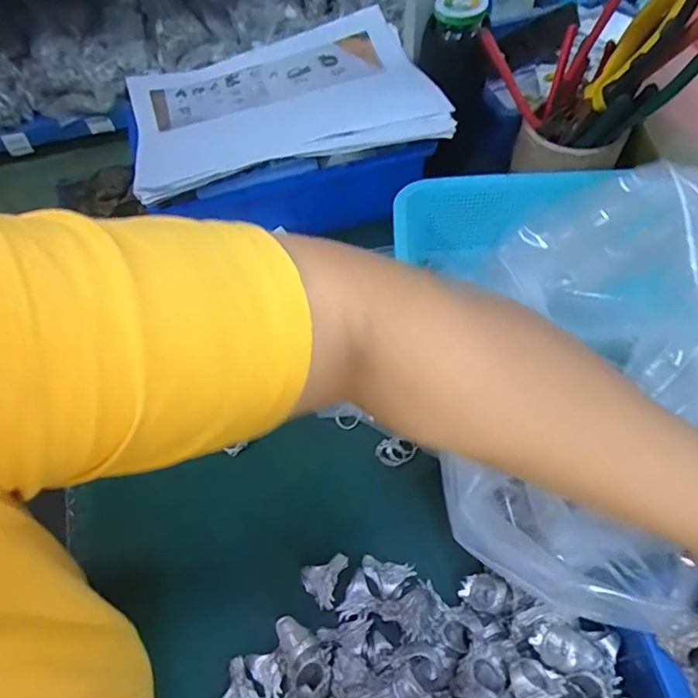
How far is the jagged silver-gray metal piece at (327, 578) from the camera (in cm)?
38.9
